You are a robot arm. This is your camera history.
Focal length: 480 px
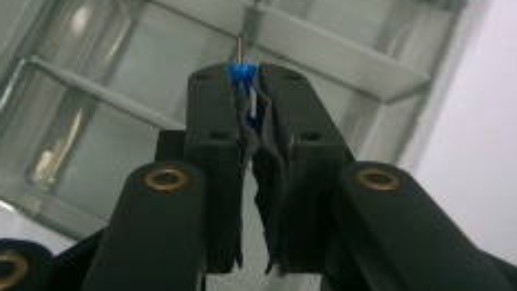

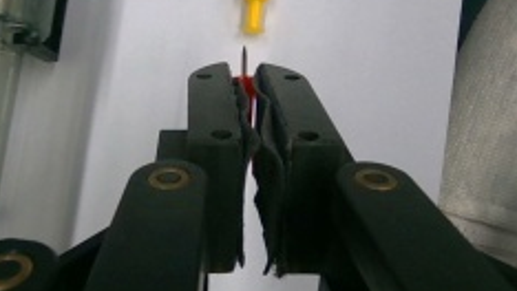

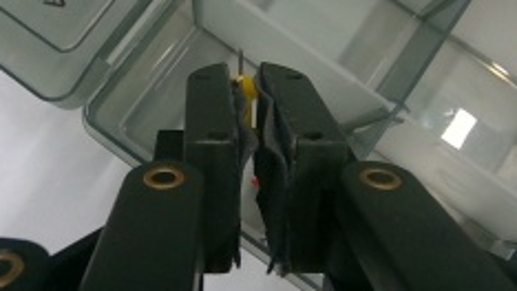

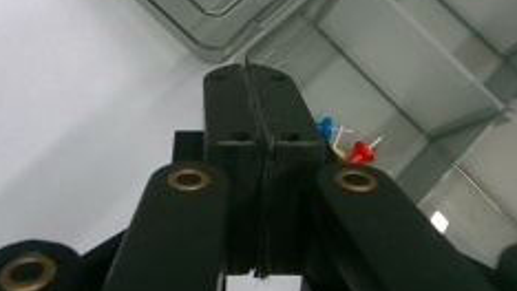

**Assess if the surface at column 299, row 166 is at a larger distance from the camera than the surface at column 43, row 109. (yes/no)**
no

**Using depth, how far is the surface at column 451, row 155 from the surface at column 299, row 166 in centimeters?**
9.7 centimeters

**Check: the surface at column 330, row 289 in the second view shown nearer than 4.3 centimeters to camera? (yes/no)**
no

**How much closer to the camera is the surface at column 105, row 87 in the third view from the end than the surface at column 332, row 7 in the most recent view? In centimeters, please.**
3.4 centimeters

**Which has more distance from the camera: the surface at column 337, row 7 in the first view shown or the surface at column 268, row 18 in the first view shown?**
the surface at column 337, row 7 in the first view shown

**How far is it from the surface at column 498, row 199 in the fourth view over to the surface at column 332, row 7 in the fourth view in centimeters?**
9.3 centimeters

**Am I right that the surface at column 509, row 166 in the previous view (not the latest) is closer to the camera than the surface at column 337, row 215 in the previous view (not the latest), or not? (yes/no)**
no

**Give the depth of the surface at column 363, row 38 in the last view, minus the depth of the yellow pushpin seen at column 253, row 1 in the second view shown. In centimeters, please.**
3.2 centimeters

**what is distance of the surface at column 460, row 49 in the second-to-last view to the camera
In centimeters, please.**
17.2 centimeters

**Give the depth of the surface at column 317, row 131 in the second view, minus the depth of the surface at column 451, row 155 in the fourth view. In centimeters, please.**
-8.2 centimeters

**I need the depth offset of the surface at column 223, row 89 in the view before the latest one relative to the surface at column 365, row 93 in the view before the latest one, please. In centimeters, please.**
-2.7 centimeters

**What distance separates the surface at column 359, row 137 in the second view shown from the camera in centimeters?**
15.2 centimeters

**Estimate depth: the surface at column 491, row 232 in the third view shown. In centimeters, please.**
16.5 centimeters

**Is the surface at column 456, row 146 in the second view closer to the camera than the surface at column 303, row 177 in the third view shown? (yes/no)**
no

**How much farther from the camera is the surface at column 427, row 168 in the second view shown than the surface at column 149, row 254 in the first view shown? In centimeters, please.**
9.8 centimeters

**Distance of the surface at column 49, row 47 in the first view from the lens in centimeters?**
19.3 centimeters

